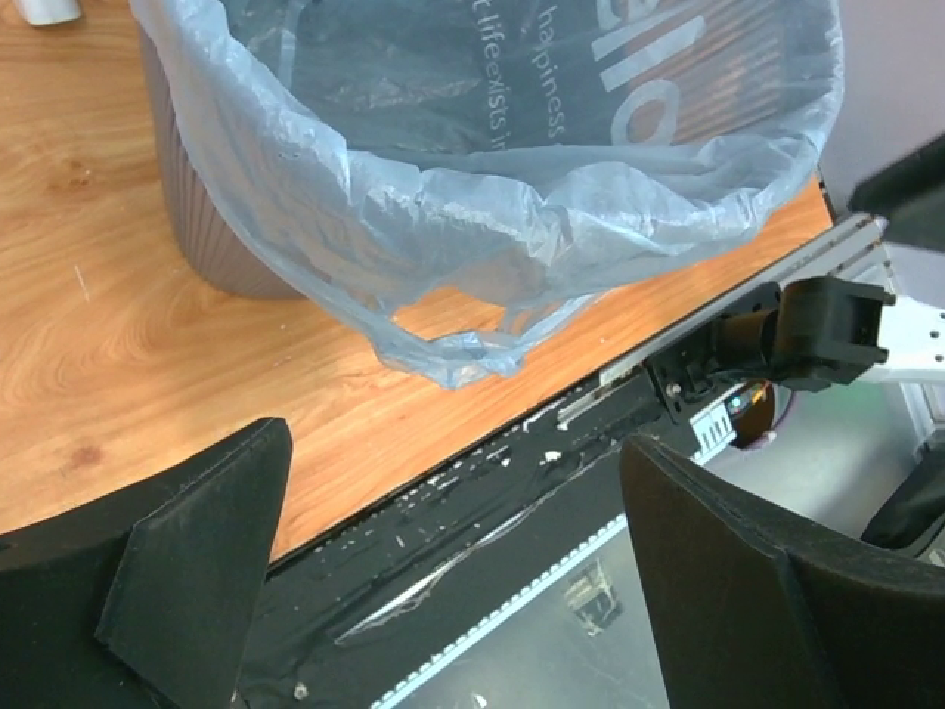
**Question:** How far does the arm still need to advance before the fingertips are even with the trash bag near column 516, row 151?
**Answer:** roughly 241 mm

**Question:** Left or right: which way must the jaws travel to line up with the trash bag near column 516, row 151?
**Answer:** right

